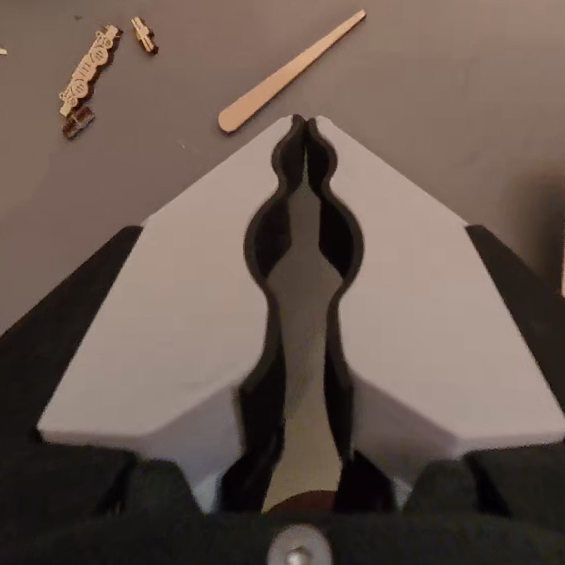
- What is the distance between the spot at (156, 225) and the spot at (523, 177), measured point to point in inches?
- 4.2 inches
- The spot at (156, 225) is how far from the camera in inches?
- 3.8 inches
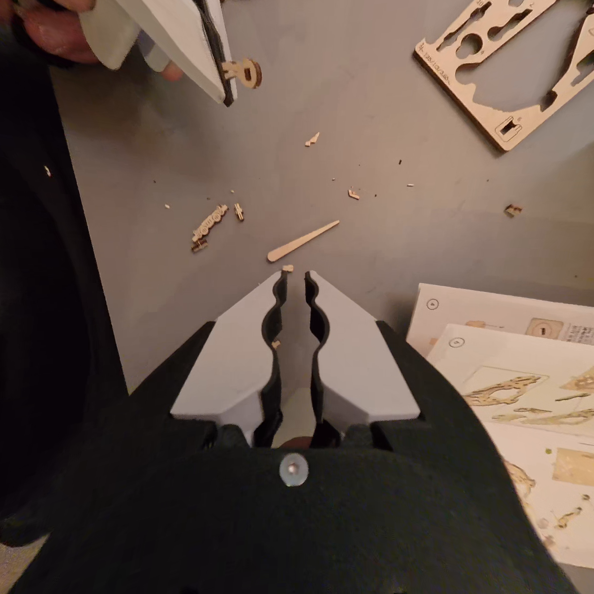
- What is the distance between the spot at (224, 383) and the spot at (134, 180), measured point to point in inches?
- 6.8 inches
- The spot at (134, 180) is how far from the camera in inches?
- 6.8 inches
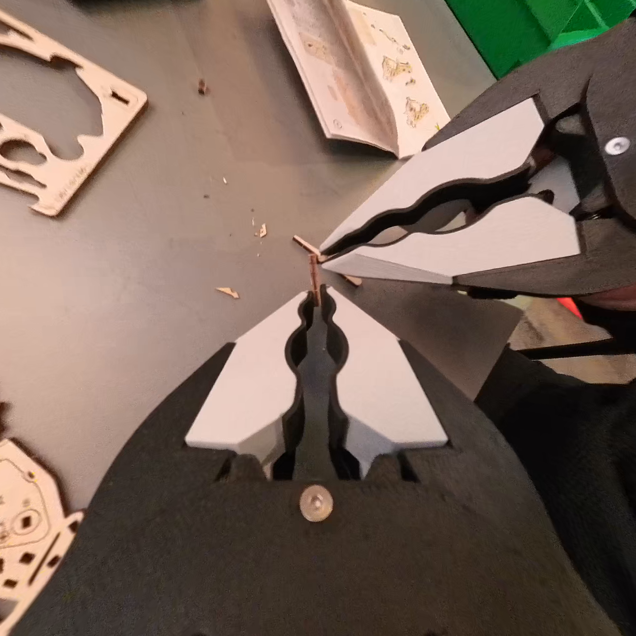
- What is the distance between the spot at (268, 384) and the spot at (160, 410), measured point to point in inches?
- 1.1 inches
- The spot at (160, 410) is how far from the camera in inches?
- 2.8 inches
